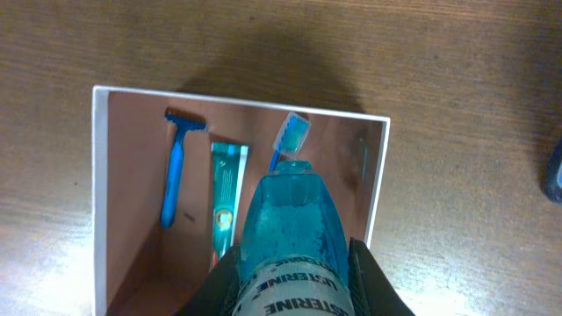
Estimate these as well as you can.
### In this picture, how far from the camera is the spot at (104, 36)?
About 11.1 in

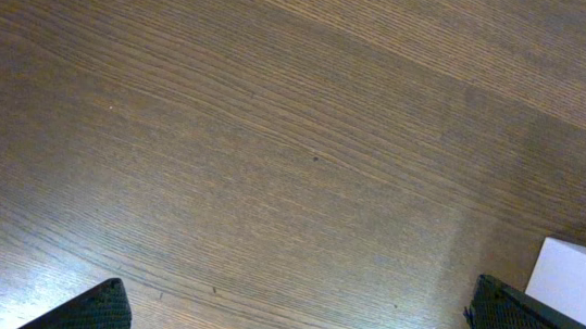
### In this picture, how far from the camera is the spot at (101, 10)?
About 11.6 in

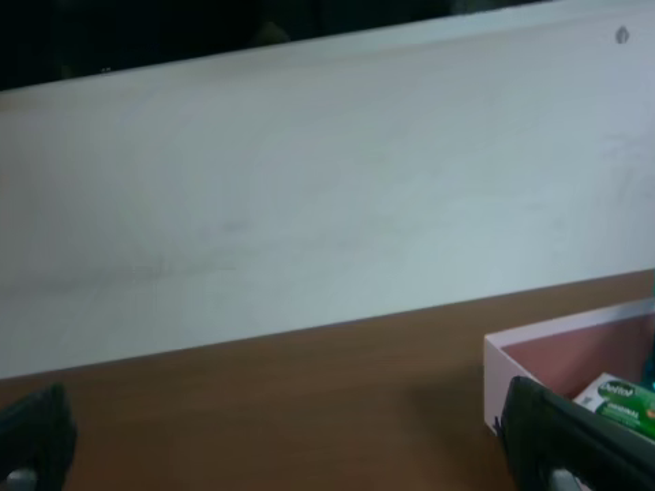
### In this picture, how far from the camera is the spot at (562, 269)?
About 26.8 in

